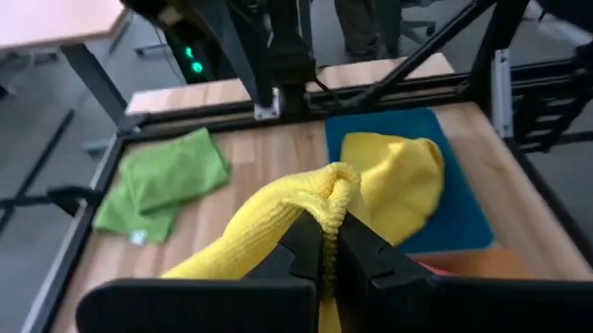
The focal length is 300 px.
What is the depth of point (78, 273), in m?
0.46
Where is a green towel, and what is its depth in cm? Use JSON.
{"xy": [173, 171], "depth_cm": 52.7}
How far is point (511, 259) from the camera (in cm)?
34.6
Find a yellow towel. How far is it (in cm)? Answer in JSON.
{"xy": [320, 191], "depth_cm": 10.0}
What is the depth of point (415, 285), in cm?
4.4
